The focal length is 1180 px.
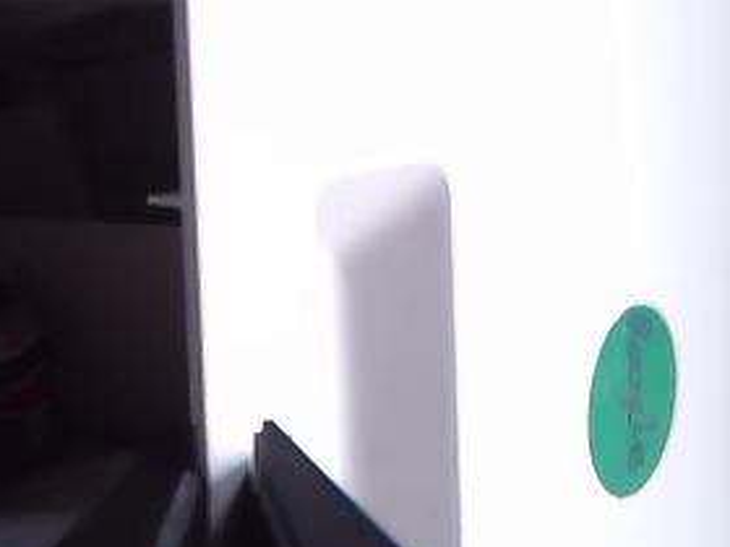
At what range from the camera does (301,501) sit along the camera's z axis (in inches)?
4.28

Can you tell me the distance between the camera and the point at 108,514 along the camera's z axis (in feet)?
0.343

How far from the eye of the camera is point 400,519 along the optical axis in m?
0.183

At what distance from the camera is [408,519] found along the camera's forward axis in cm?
18.5
